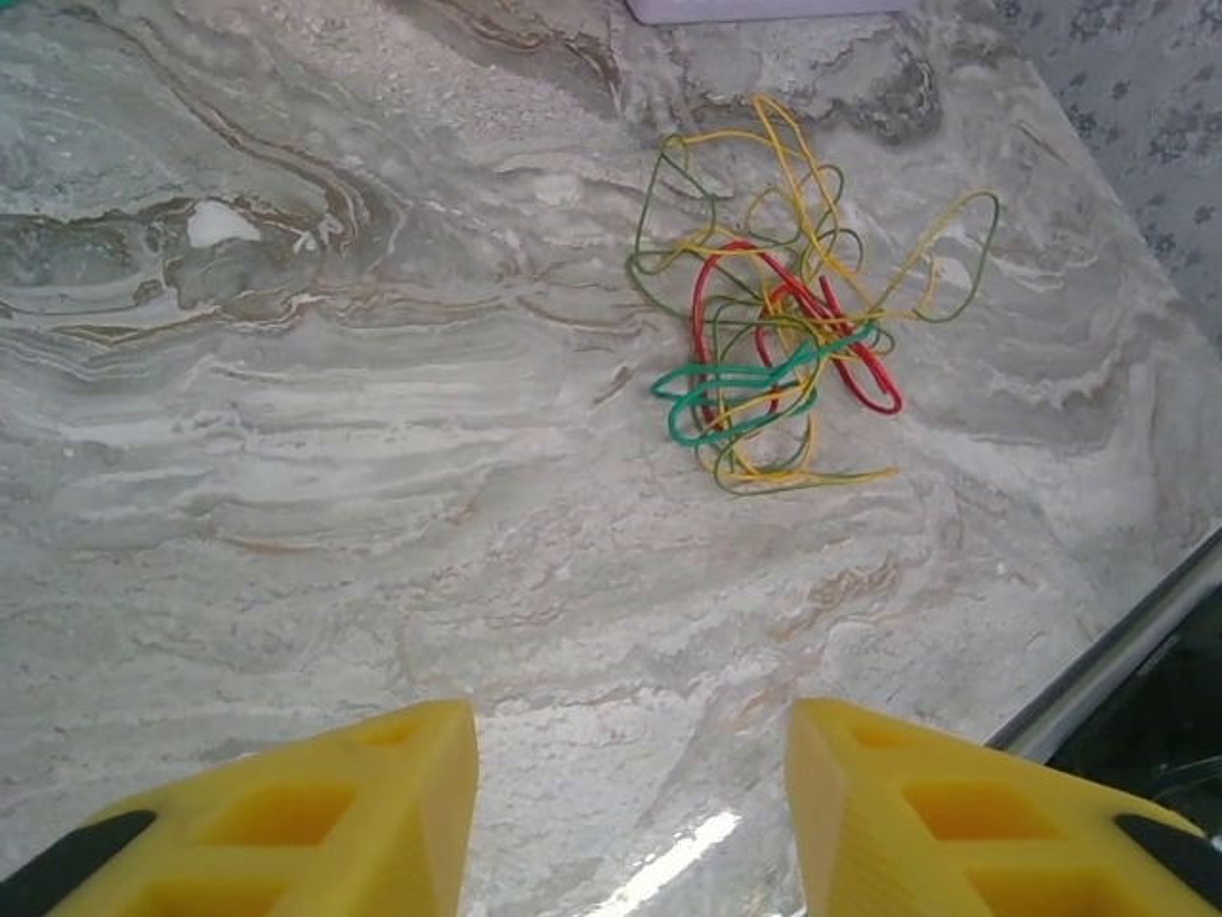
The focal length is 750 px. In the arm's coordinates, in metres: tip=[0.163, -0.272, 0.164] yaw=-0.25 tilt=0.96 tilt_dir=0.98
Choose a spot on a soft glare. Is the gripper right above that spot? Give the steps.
Soft glare: pixel (692, 856)
Spot straight below the gripper: (408, 777)
Gap right in the picture ~ 0.093 m
Gap up in the picture ~ -0.023 m
Picture right, in the arm's axes = (cos(yaw), sin(yaw)) = (cos(-0.25), sin(-0.25)) = (0.969, -0.247)
Picture up, in the arm's axes = (-sin(yaw), cos(yaw)) = (0.247, 0.969)
Move = gap right * picture right + gap up * picture up = 0.093 * (0.969, -0.247) + (-0.023) * (0.247, 0.969) = (0.084, -0.045) m
Target = tip + move = (0.163, -0.272) + (0.084, -0.045) = (0.247, -0.317) m
Distance to move = sqrt(0.084**2 + (-0.045)**2) = 0.095 m
Lined up (within 0.02 m)? 0.095 >= 0.02, so no
